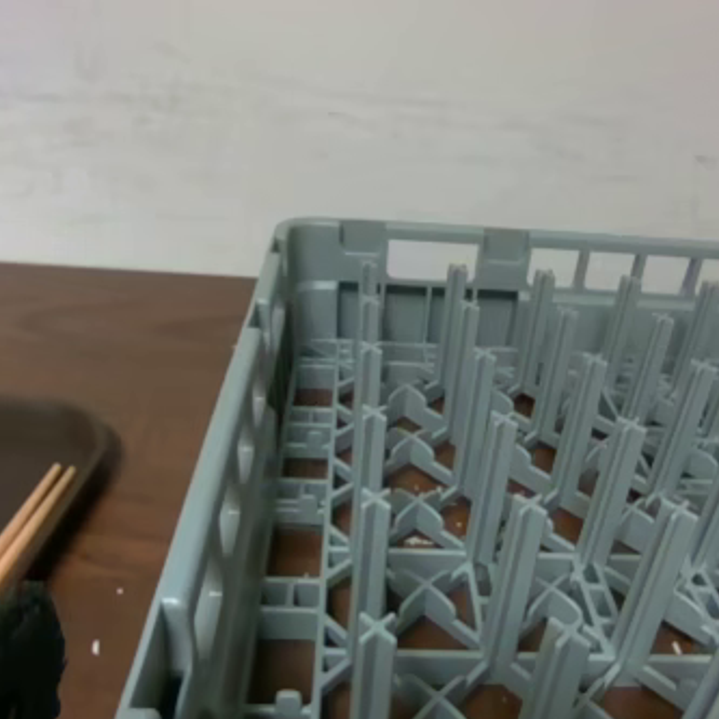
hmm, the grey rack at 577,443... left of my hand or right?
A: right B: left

A: right

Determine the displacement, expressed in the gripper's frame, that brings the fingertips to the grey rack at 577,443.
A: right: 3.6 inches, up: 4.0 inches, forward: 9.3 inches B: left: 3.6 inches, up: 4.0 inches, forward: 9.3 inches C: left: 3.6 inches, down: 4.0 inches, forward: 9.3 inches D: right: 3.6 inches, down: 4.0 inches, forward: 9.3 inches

D: right: 3.6 inches, down: 4.0 inches, forward: 9.3 inches

